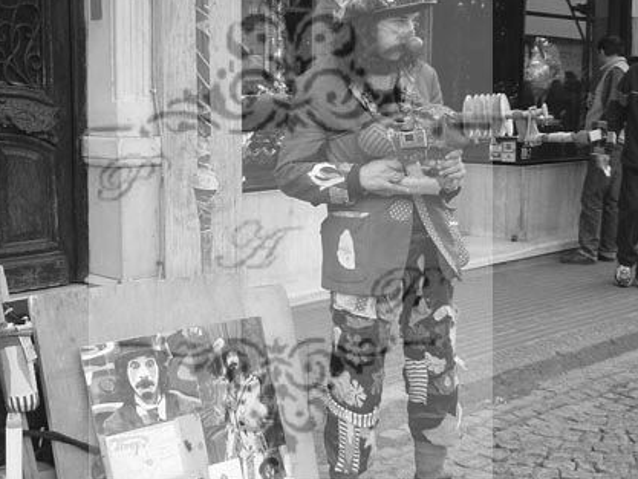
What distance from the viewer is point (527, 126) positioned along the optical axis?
3.70 m

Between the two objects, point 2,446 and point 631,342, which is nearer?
point 2,446

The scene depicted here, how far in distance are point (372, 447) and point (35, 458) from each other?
1230 mm

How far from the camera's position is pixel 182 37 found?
21.6ft

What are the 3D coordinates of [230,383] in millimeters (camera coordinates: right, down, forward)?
(-290, 470, 3571)

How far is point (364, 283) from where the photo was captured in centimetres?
371

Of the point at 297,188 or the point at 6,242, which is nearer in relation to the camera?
the point at 297,188

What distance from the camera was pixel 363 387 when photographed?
3.80 m

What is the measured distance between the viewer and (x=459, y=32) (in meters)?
9.53

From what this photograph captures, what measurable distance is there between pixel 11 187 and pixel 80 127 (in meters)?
0.58

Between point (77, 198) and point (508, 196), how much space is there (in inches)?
182

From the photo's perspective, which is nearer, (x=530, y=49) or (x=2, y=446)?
(x=2, y=446)

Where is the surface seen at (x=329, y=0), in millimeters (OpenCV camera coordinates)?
(75, -1686, 7776)

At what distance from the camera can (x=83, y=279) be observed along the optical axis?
680cm

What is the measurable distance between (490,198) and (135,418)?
283 inches

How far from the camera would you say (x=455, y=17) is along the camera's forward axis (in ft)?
31.1

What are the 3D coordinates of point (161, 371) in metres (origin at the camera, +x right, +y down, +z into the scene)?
(-0.49, 0.41, 3.38)

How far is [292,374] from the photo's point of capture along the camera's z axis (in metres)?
3.81

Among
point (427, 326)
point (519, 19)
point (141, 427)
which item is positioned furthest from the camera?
point (519, 19)

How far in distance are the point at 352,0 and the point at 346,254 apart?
0.86 m

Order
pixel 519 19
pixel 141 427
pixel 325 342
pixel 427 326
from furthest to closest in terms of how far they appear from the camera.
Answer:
1. pixel 519 19
2. pixel 325 342
3. pixel 427 326
4. pixel 141 427

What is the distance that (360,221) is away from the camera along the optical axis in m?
3.74
